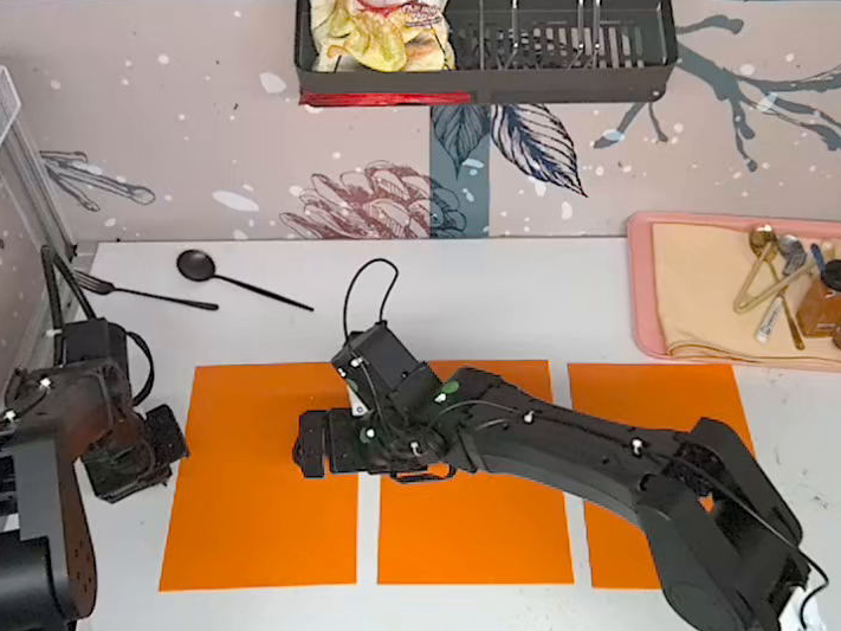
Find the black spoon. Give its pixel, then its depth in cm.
(195, 264), 118.6 cm
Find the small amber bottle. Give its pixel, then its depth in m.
(825, 306), 1.068 m
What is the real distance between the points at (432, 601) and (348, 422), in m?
0.209
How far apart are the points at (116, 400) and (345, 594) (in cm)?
32.3
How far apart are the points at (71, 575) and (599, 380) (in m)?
0.710
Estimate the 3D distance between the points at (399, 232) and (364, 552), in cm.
50.3
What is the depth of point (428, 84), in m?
0.910
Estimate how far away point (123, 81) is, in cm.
109.1
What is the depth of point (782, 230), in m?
1.216
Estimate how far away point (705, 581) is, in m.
0.557
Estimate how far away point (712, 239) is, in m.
1.216
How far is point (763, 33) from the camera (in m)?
1.069
